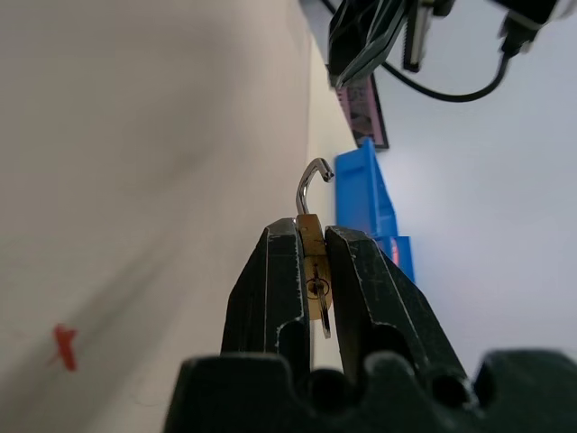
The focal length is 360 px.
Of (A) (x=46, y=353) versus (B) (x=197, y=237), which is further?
(B) (x=197, y=237)

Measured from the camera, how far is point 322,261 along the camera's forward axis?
0.303 feet

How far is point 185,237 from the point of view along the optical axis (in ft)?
0.636

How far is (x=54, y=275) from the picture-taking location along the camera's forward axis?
124 millimetres

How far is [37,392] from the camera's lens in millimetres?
113

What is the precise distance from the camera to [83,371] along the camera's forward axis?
0.414ft

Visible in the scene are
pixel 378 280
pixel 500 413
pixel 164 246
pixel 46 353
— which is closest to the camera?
pixel 500 413

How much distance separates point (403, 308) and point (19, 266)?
119 millimetres

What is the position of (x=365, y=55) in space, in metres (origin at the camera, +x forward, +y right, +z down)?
(0.154, 0.035, -0.070)

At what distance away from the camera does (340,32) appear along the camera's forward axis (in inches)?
6.09

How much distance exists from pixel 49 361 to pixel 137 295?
43 millimetres

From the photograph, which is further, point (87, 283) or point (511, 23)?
point (511, 23)

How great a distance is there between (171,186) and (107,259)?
0.059m

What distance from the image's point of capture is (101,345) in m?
0.134

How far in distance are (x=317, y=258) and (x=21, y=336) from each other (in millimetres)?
99

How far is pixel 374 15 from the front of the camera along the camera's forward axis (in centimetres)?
15.4

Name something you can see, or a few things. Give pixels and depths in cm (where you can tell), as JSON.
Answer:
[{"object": "brass padlock", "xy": [311, 248], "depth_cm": 9.5}, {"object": "key", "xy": [324, 316]}]

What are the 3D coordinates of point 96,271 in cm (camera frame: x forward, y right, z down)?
(13.9, -7.4, 2.2)
